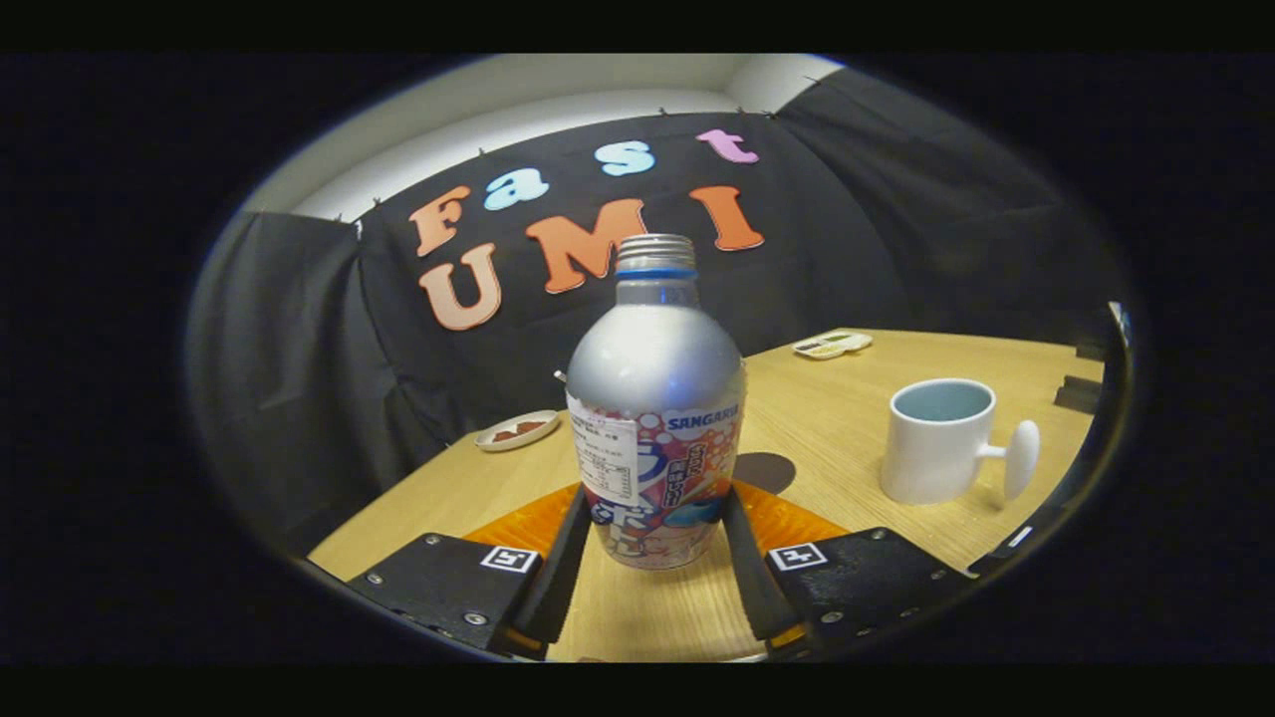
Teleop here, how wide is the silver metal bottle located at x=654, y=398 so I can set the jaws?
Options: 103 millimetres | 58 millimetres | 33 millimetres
58 millimetres
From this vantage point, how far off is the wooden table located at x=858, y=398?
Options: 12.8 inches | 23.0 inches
12.8 inches
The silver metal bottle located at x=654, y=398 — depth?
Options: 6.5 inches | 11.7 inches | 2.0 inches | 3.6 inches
3.6 inches
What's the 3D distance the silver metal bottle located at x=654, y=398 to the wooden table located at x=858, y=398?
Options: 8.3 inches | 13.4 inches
13.4 inches
